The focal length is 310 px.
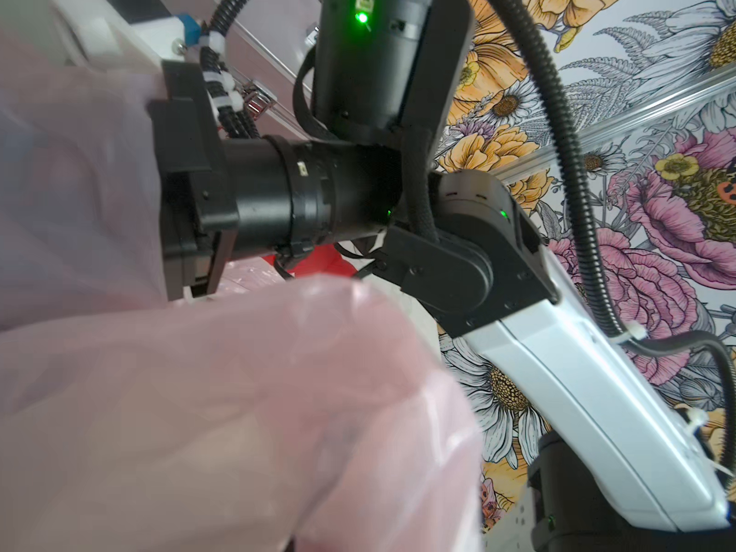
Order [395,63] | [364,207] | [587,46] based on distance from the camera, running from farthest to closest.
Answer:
[587,46], [364,207], [395,63]

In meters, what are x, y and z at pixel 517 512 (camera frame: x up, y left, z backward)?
(-0.227, -0.152, -0.334)

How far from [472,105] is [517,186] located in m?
0.31

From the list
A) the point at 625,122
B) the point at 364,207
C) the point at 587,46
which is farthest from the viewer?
the point at 625,122

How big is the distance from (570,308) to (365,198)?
0.401ft

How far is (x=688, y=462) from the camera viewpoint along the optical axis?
8.06 inches

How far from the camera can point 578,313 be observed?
0.18m

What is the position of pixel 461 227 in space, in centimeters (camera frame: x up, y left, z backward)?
(2.3, -4.6, -15.6)

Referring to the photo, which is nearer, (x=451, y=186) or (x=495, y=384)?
(x=451, y=186)

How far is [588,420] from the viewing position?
8.05 inches

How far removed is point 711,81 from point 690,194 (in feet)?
0.73

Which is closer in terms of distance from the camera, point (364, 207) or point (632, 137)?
point (364, 207)

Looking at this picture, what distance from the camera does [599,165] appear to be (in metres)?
0.82

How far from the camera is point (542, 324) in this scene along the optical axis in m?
0.17

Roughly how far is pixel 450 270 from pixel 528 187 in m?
0.88

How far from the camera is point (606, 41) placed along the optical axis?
614 mm

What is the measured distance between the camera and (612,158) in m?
0.81

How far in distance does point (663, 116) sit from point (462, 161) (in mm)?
443

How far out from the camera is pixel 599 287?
167 millimetres

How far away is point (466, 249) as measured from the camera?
0.506 feet

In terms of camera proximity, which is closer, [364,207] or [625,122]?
[364,207]

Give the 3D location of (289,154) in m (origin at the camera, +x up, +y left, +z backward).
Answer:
(0.053, 0.037, -0.141)

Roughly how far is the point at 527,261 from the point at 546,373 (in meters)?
0.07
